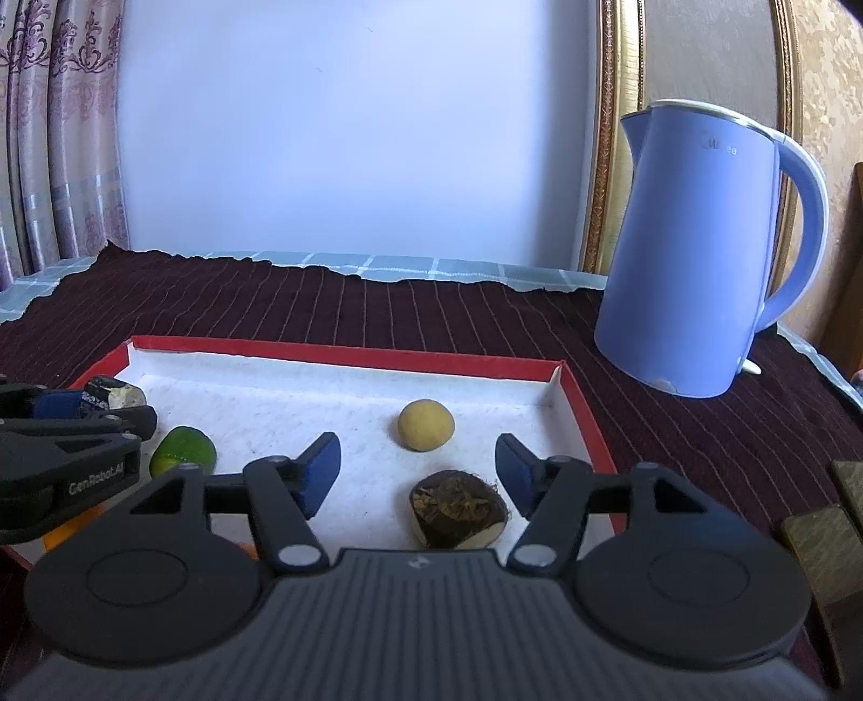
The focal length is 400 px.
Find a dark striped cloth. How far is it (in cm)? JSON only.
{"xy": [324, 308], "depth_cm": 39.4}
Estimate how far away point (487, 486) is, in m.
0.17
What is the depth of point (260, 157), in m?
0.78
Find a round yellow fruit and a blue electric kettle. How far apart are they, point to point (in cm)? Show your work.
Round yellow fruit: at (426, 425), depth ~ 21.1 cm
Blue electric kettle: at (701, 254), depth ~ 24.3 cm
Difference in the image plane ~ 23.7 cm
Depth difference = 24.3 - 21.1 = 3.2 cm
Distance = sqrt(difference in the image plane**2 + depth difference**2) = sqrt(23.7**2 + 3.2**2) = 23.9 cm
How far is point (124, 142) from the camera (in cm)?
82.3
